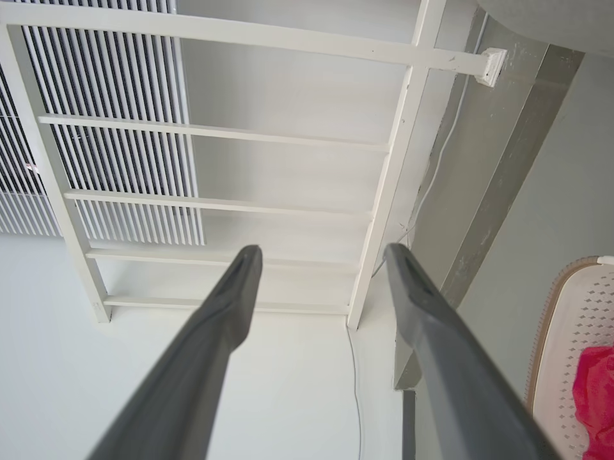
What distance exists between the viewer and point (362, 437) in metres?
1.038

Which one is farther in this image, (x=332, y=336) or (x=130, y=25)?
(x=332, y=336)

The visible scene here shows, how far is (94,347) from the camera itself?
1013 mm

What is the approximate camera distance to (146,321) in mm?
1047

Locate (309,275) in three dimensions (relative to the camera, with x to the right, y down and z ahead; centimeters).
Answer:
(1.3, 16.0, 110.4)

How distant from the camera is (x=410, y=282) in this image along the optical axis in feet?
0.286

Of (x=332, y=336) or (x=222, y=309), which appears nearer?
(x=222, y=309)

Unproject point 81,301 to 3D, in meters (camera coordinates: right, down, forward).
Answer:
(-0.753, 0.239, 1.046)

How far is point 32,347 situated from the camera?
39.12 inches

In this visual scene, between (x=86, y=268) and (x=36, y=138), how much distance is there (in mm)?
377

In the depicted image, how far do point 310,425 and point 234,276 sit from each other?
112.7 cm

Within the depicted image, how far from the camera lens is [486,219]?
68.4cm

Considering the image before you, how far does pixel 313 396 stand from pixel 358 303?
35.0 cm

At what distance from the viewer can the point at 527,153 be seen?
0.597 m

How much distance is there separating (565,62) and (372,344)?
92.7cm

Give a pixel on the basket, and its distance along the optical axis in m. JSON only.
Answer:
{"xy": [575, 313], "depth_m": 0.383}

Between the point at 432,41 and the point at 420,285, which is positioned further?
the point at 432,41

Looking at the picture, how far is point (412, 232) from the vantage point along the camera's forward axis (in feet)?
3.351
